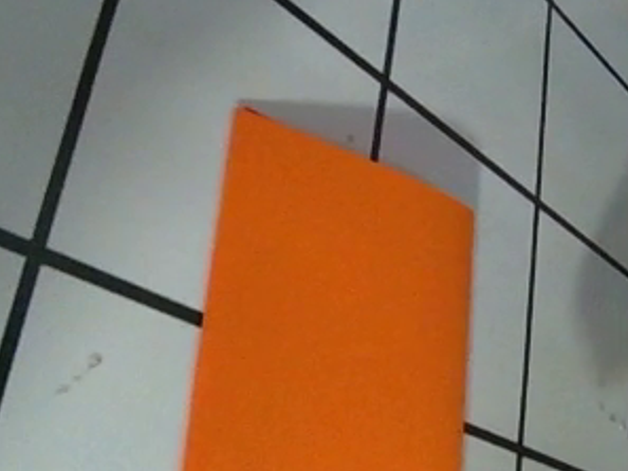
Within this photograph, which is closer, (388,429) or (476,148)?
(388,429)

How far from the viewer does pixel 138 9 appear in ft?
0.677

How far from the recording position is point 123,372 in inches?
7.37

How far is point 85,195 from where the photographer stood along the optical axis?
0.187 m

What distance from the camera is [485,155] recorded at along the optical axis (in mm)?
317

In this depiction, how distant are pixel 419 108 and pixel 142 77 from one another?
0.116 m

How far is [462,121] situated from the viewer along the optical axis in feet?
1.010

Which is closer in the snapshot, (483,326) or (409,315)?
(409,315)

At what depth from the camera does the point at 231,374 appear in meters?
0.210

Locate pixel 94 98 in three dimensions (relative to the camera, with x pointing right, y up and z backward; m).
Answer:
(-0.051, 0.032, -0.193)

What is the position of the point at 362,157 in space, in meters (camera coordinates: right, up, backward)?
(0.015, 0.024, -0.262)

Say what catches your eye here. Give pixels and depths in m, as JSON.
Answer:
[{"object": "paper", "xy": [326, 463], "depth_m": 0.229}]

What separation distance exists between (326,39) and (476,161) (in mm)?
84

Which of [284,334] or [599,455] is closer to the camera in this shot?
[284,334]

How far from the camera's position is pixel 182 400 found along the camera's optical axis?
19.8cm

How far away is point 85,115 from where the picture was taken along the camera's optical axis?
19.1 centimetres

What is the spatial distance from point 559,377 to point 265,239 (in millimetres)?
163

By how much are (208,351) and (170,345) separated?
0.012m
